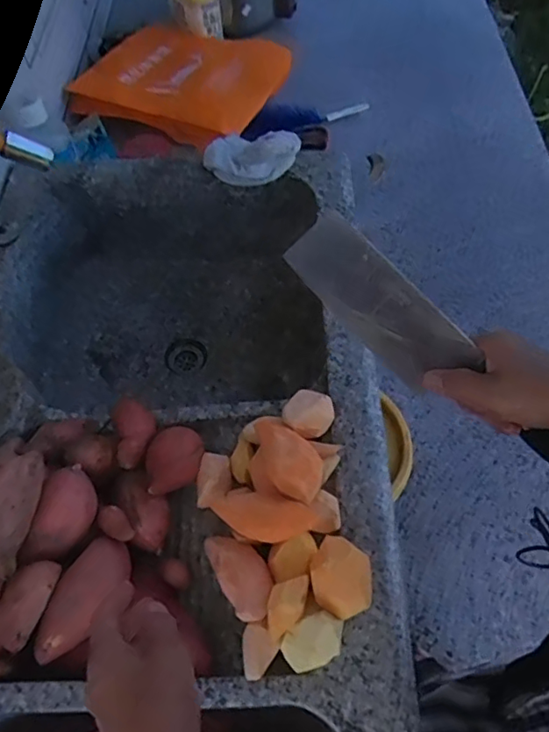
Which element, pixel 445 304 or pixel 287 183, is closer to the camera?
pixel 287 183

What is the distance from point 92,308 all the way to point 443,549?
36.75 inches

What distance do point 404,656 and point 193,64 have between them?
3.748ft

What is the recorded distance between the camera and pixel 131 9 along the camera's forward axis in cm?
154.0

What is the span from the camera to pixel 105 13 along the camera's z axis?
1.432 metres

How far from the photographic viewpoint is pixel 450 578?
127.1cm

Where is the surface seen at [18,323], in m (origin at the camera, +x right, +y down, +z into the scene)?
(-0.381, -0.063, 0.842)

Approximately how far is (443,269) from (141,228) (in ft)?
3.445

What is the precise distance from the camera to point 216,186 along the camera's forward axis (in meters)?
0.892

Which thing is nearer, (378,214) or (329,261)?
(329,261)

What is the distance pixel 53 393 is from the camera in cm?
91.0

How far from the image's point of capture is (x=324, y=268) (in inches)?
17.28

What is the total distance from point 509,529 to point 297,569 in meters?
0.953

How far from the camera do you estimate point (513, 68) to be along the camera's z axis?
2.442 metres

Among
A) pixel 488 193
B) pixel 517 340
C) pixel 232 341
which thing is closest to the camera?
pixel 517 340

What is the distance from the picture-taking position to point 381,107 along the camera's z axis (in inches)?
73.16

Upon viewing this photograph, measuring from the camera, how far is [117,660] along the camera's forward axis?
0.357m

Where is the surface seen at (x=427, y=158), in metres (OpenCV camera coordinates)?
(0.526, -0.713, 1.942)

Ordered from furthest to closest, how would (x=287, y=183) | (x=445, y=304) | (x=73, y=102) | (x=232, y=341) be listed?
(x=445, y=304), (x=73, y=102), (x=232, y=341), (x=287, y=183)

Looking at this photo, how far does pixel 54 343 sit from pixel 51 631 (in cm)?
52.0

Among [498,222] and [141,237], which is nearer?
[141,237]

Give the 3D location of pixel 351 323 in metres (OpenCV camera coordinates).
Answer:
(0.063, -0.035, 0.461)

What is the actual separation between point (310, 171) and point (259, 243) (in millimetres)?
172
